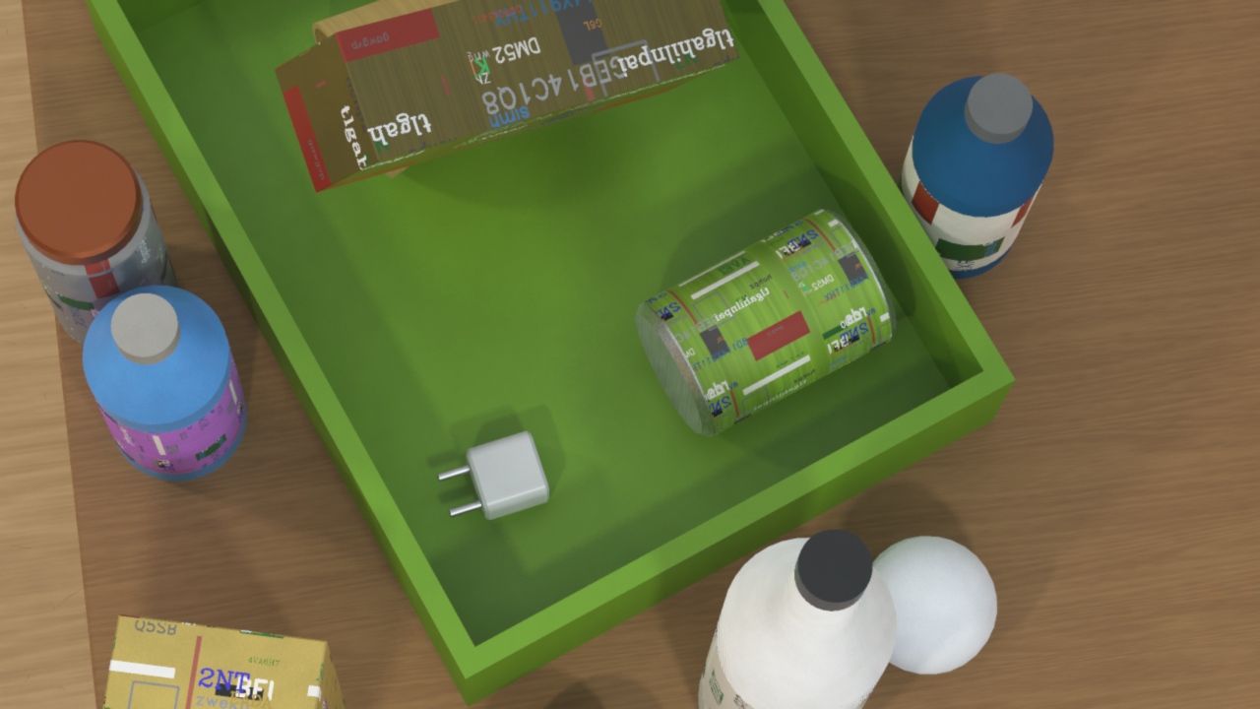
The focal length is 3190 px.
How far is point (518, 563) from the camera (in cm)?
157.2
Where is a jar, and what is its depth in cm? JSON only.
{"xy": [89, 230], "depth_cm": 145.5}
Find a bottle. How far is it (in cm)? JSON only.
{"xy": [165, 382], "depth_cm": 146.2}
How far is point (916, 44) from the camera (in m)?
1.660
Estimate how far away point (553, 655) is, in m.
1.550
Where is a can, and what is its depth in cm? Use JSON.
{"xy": [766, 322], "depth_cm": 153.5}
